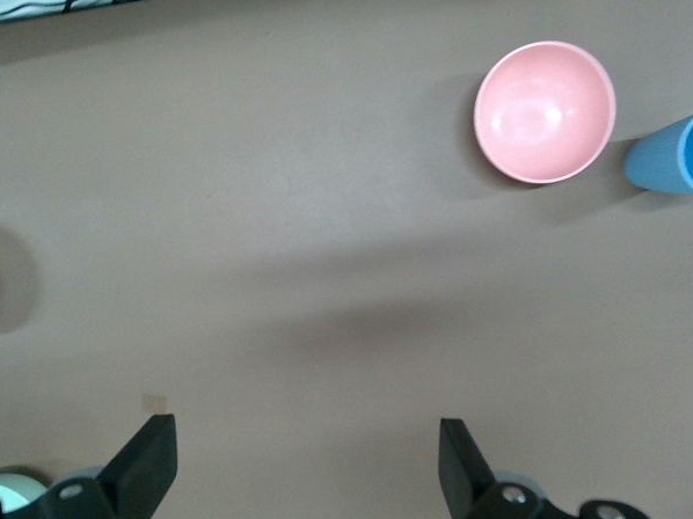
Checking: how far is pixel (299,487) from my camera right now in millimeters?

About 549 mm

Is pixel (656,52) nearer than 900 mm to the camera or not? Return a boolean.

True

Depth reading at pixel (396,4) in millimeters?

About 482 mm

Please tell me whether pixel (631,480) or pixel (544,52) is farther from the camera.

Pixel (631,480)

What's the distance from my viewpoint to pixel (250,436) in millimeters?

About 542 mm

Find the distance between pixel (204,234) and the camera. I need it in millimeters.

About 515 mm

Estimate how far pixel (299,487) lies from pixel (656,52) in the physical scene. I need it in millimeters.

About 641 mm

